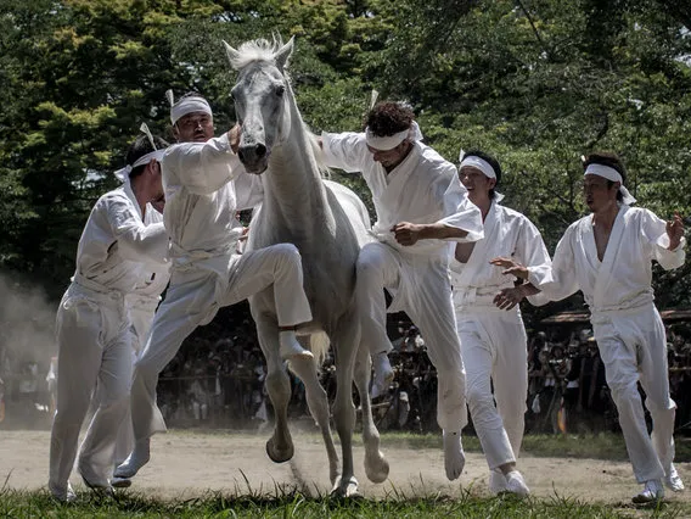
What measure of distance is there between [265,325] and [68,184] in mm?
20597

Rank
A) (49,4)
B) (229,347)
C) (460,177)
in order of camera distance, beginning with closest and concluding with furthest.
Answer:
(460,177) < (229,347) < (49,4)

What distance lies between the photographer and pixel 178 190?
26.6 feet

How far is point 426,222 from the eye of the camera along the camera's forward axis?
8764 mm

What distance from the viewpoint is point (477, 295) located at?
957 cm

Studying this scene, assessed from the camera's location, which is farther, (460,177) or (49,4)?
(49,4)

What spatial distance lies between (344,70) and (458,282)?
20.3 meters

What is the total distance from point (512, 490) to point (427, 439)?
30.3 ft

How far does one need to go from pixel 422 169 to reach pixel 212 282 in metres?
1.68

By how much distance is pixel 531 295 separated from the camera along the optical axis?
946 centimetres

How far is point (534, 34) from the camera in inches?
1061

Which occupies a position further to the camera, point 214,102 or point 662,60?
point 214,102

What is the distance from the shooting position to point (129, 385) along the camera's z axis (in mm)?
8865

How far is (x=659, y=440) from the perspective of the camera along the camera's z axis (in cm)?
945

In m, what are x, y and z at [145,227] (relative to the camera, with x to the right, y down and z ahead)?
(-1.38, -0.22, 8.58)

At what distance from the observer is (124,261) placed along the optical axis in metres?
8.77

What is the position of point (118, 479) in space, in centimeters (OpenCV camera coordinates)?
(-154, 149, 842)

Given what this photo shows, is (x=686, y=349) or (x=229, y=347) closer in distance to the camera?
(x=686, y=349)

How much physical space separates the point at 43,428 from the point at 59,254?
4.47 metres

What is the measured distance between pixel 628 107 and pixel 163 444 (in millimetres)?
8887

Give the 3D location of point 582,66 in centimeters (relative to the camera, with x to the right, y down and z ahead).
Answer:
(414, -337, 2166)

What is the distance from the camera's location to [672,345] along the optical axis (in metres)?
18.5

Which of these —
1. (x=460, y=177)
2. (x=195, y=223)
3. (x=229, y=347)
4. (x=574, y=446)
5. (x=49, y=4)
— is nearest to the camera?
(x=195, y=223)
